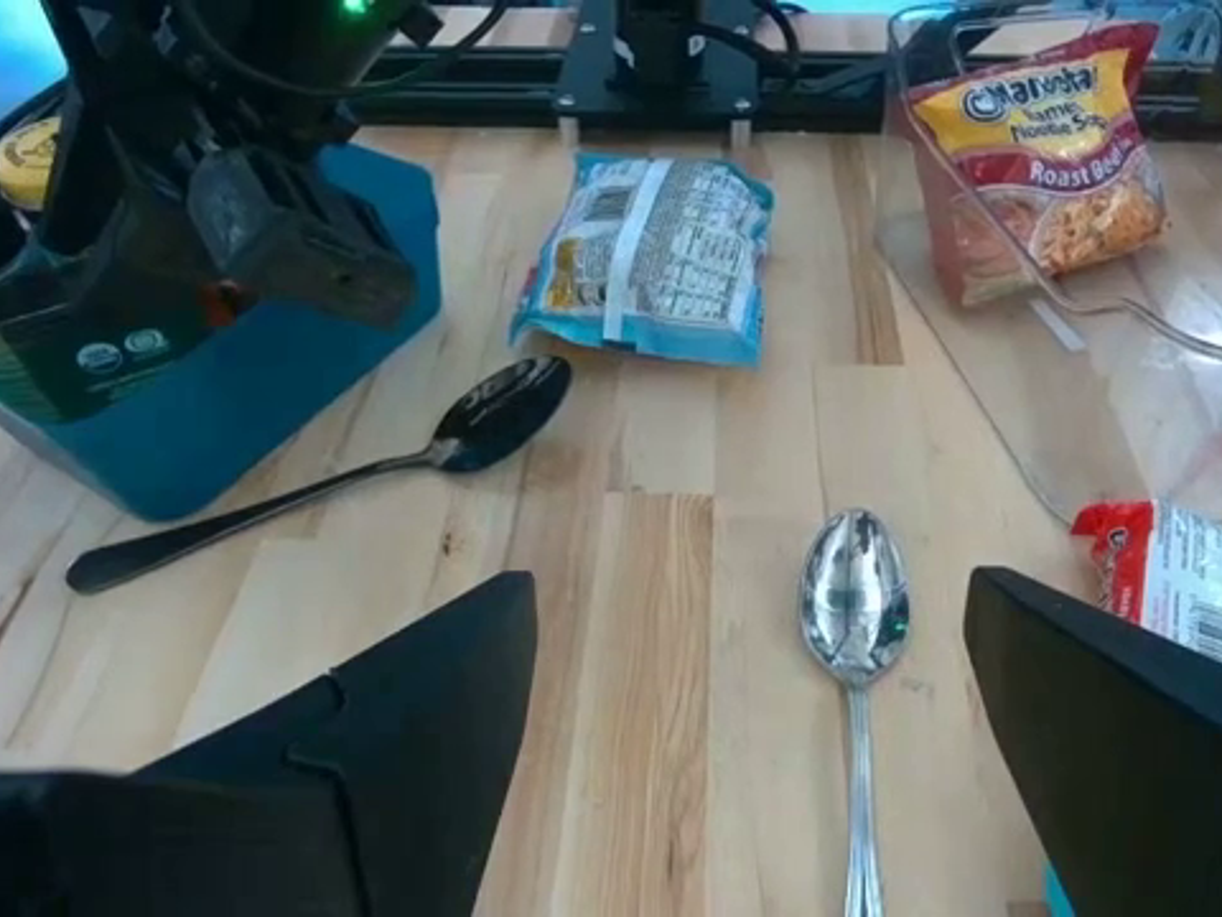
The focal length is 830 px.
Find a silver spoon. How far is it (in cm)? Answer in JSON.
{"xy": [854, 599], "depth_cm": 28.1}
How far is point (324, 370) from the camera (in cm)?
35.5
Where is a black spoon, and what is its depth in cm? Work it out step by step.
Location: (380, 472)
Endpoints: (100, 592), (570, 384)
Apparent size = sqrt((570 - 100)**2 + (592 - 384)**2) = 514 px
Real size ~ 19.2 cm
Depth = focal length * real size / apparent size = 830 * 19.2 / 514 = 31.0 cm
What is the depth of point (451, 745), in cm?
7.6
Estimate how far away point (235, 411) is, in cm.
31.9
